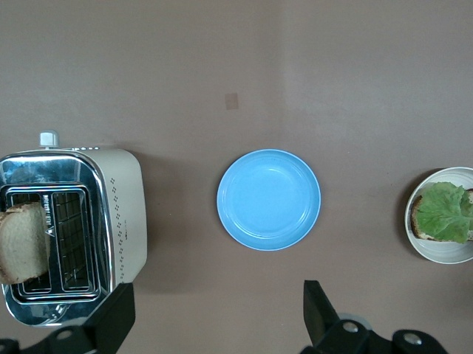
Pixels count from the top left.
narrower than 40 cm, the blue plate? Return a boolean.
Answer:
True
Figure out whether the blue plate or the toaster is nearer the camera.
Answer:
Pretty sure it's the toaster.
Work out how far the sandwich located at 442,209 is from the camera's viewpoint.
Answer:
It's 55.1 cm away.
